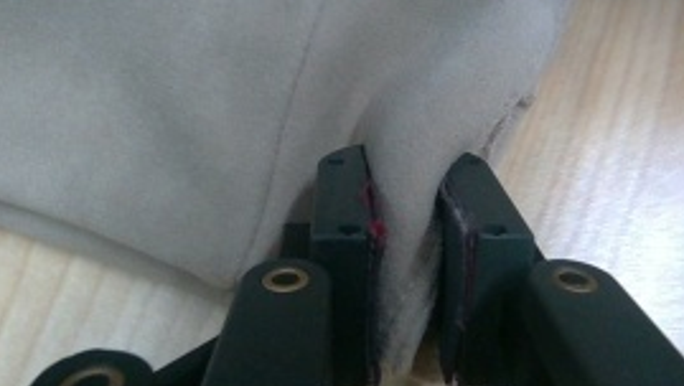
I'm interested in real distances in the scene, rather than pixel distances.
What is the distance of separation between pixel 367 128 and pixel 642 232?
0.062 meters

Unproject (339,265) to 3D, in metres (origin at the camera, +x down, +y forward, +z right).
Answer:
(0.010, 0.077, 0.000)

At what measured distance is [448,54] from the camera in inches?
4.10

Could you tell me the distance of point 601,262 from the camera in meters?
0.112

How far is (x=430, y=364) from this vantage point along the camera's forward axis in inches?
3.71

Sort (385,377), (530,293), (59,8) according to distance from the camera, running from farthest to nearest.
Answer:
1. (59,8)
2. (385,377)
3. (530,293)

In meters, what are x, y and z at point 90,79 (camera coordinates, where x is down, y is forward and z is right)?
(-0.024, 0.116, -0.053)

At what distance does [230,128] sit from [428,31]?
0.045 m

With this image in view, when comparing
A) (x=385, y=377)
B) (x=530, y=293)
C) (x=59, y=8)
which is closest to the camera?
(x=530, y=293)

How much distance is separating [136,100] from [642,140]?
11.0 centimetres

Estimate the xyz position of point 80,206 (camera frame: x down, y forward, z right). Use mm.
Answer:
(3, 107, -51)

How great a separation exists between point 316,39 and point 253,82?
0.054 feet

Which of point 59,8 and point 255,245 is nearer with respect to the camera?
point 255,245

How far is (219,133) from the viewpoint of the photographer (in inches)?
4.34

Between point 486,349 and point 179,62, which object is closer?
point 486,349

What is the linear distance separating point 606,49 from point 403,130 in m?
0.066

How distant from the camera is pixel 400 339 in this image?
88mm

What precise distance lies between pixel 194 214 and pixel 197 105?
0.93 inches

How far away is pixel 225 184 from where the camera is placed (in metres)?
0.106

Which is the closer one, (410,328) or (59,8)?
(410,328)

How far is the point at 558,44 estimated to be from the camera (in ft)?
0.423

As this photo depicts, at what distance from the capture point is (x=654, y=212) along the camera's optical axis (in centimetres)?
11.5

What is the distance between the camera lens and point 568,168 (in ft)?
0.393
